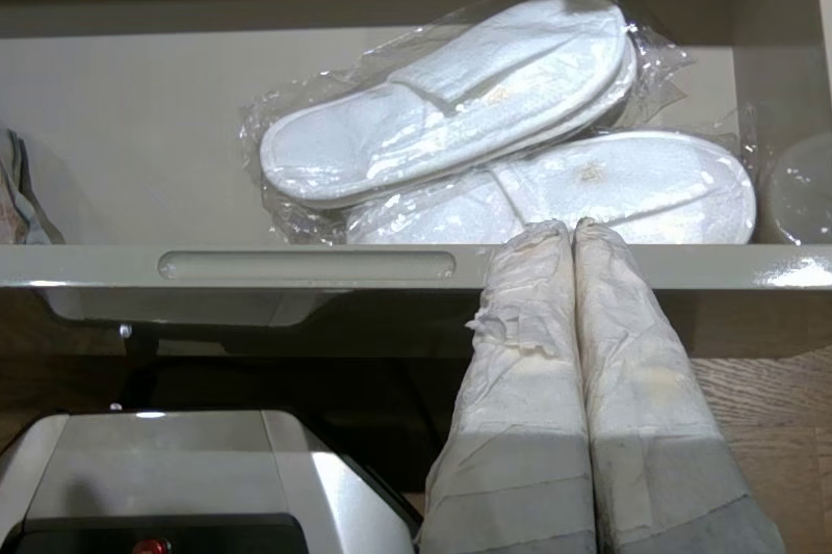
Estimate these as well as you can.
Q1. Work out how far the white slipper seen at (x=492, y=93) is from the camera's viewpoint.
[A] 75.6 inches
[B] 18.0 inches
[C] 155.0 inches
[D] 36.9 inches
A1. B

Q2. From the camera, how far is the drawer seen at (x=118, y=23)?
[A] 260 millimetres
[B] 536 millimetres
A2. B

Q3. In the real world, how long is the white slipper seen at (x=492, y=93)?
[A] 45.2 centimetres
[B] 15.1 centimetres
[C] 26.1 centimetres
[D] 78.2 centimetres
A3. C

